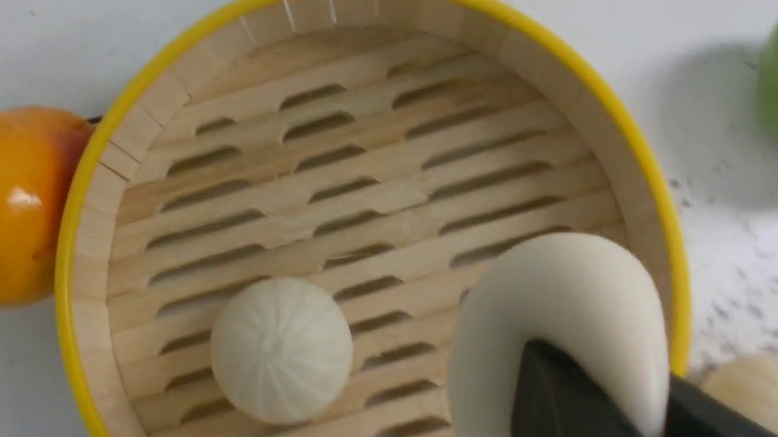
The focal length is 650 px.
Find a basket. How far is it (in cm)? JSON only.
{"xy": [368, 132], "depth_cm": 26.8}
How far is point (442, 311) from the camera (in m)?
0.246
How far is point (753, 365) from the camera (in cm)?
24.8
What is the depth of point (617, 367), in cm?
9.3
